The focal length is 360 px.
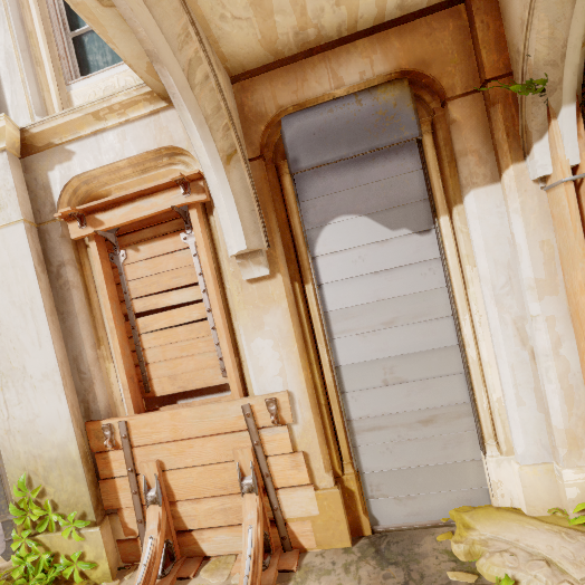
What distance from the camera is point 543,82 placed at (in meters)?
2.66

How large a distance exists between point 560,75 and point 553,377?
7.39ft

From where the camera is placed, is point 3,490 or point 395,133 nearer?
point 395,133

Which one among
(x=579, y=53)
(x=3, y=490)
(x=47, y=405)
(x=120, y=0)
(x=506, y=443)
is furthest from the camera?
(x=3, y=490)

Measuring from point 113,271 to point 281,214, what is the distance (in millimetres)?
1975

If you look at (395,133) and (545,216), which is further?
(395,133)

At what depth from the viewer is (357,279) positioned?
3.51m

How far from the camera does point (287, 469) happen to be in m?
3.38

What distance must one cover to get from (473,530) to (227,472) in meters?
2.28

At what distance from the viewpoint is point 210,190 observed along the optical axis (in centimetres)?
326

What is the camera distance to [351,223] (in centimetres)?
351

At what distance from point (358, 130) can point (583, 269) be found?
2136 millimetres

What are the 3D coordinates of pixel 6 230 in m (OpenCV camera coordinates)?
(-2.92, -0.62, 3.58)

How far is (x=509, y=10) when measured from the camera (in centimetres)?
290

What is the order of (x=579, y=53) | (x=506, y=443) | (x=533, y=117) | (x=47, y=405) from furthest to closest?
(x=47, y=405) > (x=506, y=443) > (x=533, y=117) > (x=579, y=53)

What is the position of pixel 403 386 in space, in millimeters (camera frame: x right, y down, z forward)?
(1069, 924, 3451)

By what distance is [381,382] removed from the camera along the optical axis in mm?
3481

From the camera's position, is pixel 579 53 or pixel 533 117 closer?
pixel 579 53

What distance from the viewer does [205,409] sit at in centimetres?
349

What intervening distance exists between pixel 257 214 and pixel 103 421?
2710mm

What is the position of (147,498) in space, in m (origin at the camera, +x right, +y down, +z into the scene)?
(-1.47, 2.10, 3.45)

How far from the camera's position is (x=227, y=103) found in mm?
2881

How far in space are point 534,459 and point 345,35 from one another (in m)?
4.04
